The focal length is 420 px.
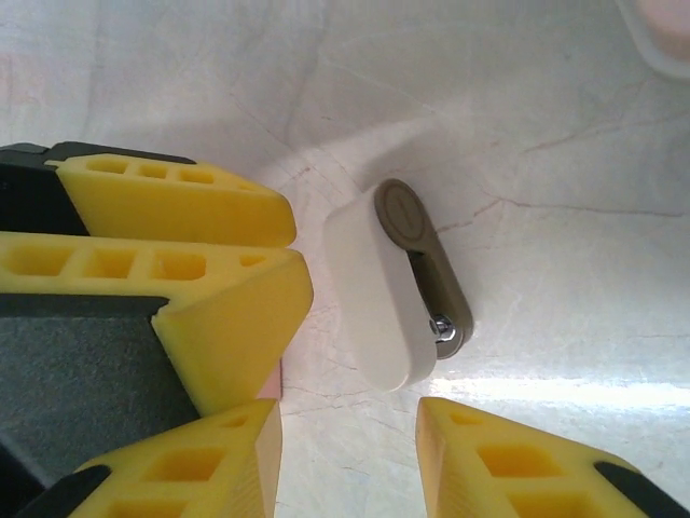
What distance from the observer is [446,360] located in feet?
0.53

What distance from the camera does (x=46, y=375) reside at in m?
0.07

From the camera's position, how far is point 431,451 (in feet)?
0.26

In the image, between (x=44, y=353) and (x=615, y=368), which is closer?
(x=44, y=353)

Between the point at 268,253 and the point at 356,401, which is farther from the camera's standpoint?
the point at 356,401

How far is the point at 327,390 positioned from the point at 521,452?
0.15 meters

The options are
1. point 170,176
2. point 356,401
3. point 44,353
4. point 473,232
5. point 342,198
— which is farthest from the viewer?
point 356,401

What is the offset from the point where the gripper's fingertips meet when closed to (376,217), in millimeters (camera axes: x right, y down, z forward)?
(10, -49, 42)

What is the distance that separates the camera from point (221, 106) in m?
0.21

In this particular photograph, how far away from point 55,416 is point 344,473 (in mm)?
176

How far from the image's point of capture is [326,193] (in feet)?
0.59

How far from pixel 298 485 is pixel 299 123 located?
0.662 ft

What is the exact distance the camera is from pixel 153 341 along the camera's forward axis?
0.07m

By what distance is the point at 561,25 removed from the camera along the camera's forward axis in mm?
113

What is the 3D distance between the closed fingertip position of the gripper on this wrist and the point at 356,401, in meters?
0.11

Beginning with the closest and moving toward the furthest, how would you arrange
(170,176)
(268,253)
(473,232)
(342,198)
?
(268,253), (170,176), (473,232), (342,198)

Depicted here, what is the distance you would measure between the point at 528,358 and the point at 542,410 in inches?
0.74

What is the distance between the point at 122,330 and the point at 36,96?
386mm

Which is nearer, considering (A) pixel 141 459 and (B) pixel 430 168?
(A) pixel 141 459

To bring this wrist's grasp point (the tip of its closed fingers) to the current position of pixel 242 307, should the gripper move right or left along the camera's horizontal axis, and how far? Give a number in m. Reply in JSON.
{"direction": "left", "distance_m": 0.020}

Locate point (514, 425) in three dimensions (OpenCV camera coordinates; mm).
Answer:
(31, 29, 74)

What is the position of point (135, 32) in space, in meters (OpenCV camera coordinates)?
(-0.116, -0.129, 0.238)

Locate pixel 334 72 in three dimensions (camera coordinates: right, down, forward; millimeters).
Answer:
(-2, -72, 162)

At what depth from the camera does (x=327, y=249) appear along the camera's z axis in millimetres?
143

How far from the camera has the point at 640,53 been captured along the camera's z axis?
105mm

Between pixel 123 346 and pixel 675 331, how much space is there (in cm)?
13.5

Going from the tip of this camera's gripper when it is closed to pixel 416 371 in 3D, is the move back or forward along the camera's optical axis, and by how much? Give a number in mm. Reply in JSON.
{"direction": "forward", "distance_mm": 32}
